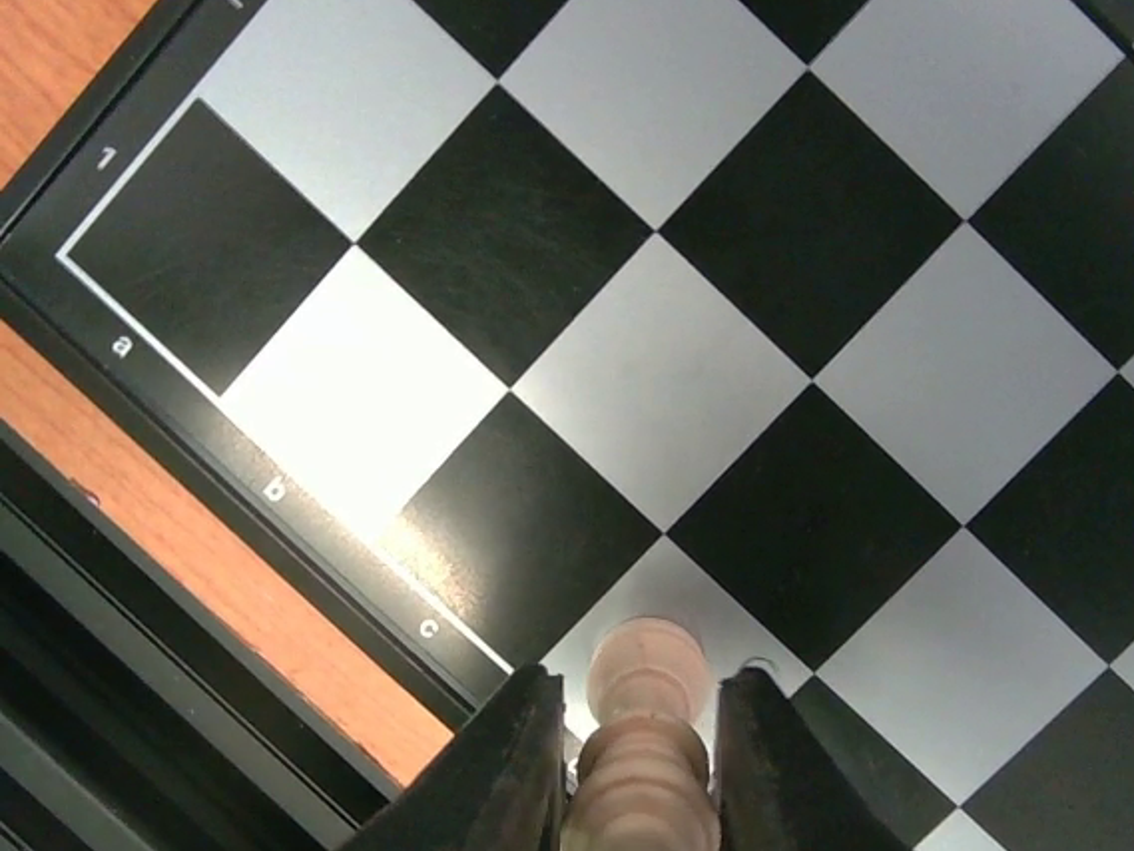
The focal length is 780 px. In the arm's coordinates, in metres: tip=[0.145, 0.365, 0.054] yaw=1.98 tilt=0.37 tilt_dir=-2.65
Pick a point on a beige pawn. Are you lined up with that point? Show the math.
Beige pawn: at (640, 830)
Spot straight below the gripper: (647, 711)
Gap right in the image ≈ 0.000 m
Gap up in the image ≈ -0.002 m
Image right, in the arm's axes = (cos(yaw), sin(yaw)) = (cos(1.98), sin(1.98)) = (-0.398, 0.917)
Image up, in the arm's axes = (-sin(yaw), cos(yaw)) = (-0.917, -0.398)
Move = gap right × image right + gap up × image up = 0.000 × (-0.398, 0.917) + (-0.002) × (-0.917, -0.398) = (0.002, 0.001) m
Target = tip + move = (0.145, 0.365) + (0.002, 0.001) = (0.147, 0.366) m
Length of the move = √(0.002² + 0.001²) = 0.002 m
Lined up (within 0.02 m)? 0.002 < 0.02, so yes
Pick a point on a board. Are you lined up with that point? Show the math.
Board: at (808, 311)
Spot straight below the gripper: (647, 711)
Gap right in the image ≈ 0.022 m
Gap up in the image ≈ 0.050 m
Image right, in the arm's axes = (cos(yaw), sin(yaw)) = (cos(1.98), sin(1.98)) = (-0.398, 0.917)
Image up, in the arm's axes = (-sin(yaw), cos(yaw)) = (-0.917, -0.398)
Move = gap right × image right + gap up × image up = 0.022 × (-0.398, 0.917) + 0.050 × (-0.917, -0.398) = (-0.055, 0.000) m
Target = tip + move = (0.145, 0.365) + (-0.055, 0.000) = (0.090, 0.365) m
Length of the move = √((-0.055)² + 0.000²) = 0.055 m
Lined up (within 0.02 m)? 0.055 ≥ 0.02, so no
